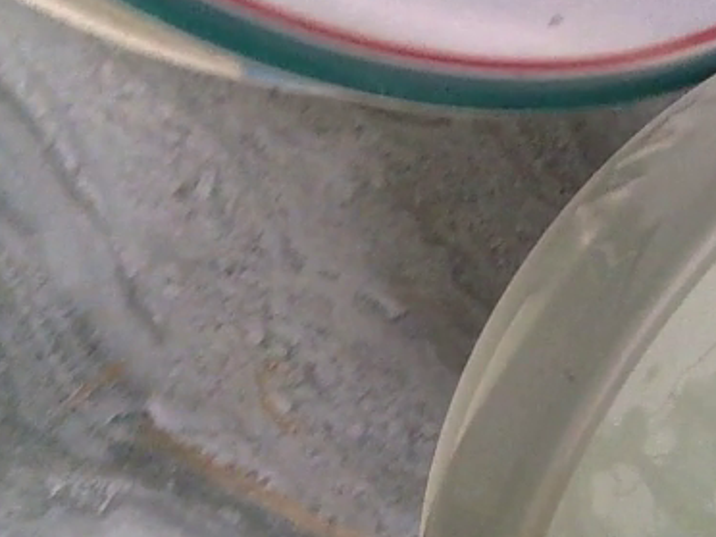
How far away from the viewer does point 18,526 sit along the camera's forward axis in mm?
149

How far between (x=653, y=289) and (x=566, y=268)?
0.59 inches

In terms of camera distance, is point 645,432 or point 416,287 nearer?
point 645,432

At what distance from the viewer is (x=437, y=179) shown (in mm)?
154

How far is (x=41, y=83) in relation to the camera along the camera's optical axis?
0.14 metres

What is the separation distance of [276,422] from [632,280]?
0.10 meters

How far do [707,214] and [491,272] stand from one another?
0.10 meters

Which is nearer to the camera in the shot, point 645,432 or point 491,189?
point 645,432

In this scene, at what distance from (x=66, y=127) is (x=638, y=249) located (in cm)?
11.0

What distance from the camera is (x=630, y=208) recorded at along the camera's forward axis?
7.1 centimetres

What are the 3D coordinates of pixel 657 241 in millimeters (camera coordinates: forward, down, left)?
(63, -2, -26)

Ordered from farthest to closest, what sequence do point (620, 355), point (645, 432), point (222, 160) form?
point (222, 160), point (645, 432), point (620, 355)

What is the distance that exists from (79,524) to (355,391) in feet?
0.19

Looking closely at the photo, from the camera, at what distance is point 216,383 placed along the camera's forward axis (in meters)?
0.15

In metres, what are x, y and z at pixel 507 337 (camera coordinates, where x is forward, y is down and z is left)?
(0.080, 0.007, -0.016)

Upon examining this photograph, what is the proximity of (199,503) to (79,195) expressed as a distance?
0.06m

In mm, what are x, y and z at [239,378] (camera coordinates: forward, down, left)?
(152, 22, 23)

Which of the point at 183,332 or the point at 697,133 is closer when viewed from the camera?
the point at 697,133

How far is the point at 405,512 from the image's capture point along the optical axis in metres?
0.16

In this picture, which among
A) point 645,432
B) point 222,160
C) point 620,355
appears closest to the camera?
point 620,355

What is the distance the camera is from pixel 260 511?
15.7 centimetres

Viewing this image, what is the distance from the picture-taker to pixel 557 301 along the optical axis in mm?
72

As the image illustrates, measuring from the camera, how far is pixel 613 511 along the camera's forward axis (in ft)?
0.40
